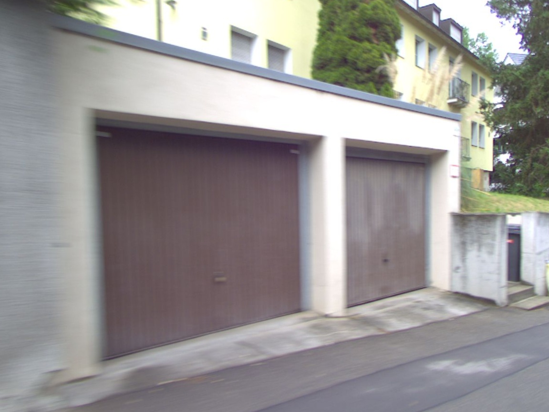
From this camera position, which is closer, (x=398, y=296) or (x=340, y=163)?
(x=340, y=163)

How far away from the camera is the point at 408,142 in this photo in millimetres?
7358

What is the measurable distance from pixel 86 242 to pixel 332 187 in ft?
10.6

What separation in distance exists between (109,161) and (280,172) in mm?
2162

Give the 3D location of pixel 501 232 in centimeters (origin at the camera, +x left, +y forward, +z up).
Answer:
(-371, 771, -42)

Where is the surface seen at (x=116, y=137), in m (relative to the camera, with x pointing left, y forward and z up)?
(1.49, 4.50, 0.62)

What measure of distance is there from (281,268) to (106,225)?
2.29 metres

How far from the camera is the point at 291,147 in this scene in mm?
6060

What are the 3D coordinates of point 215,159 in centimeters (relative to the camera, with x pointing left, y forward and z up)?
(65, 524, 49)

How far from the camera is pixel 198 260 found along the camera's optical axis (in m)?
5.08

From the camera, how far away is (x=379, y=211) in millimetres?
7301

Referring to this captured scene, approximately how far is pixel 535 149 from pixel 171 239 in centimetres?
2294

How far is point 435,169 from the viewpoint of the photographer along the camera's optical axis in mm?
8362

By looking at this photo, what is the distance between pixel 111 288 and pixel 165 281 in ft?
1.81

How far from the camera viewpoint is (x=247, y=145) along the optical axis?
551 centimetres

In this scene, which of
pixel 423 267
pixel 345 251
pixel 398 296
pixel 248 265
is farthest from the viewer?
pixel 423 267

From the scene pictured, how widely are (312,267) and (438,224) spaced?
3207mm

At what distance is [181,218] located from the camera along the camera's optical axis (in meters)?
4.95

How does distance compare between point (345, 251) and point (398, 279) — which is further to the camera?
point (398, 279)

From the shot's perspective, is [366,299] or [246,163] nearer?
[246,163]

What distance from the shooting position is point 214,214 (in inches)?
205

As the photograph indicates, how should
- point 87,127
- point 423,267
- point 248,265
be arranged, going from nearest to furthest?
1. point 87,127
2. point 248,265
3. point 423,267

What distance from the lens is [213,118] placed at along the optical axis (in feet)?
16.1
